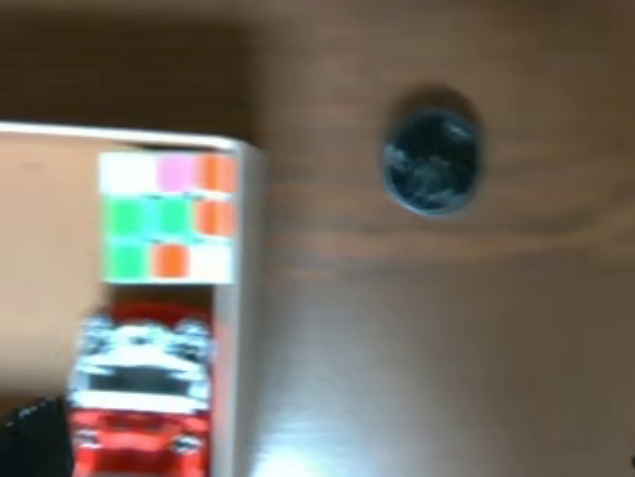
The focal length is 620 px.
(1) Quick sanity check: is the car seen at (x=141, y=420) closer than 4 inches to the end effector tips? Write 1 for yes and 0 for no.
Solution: 0
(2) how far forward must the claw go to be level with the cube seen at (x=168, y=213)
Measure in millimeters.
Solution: Looks like 168 millimeters.
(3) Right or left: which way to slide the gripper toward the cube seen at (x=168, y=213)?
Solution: My answer: left.
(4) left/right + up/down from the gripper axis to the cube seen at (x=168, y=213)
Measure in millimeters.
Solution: Move the gripper 77 millimeters to the left and 32 millimeters down.
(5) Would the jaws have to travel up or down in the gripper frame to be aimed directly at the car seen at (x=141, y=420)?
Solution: For pointing at the car seen at (x=141, y=420), the required vertical shift in gripper coordinates is down.
